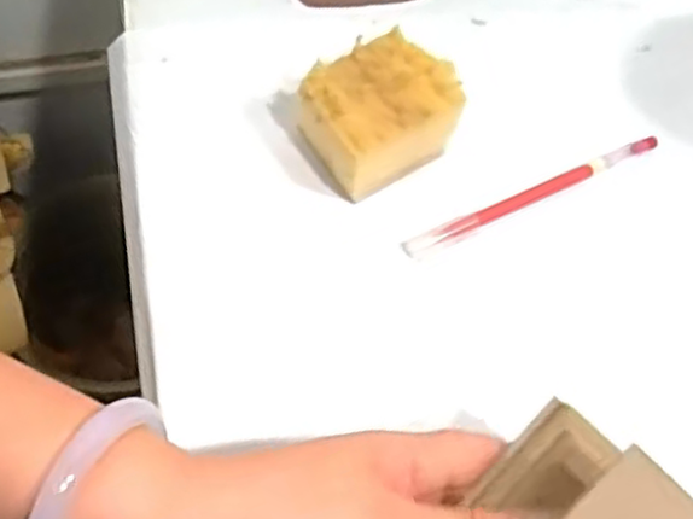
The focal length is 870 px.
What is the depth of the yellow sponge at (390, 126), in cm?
43.4
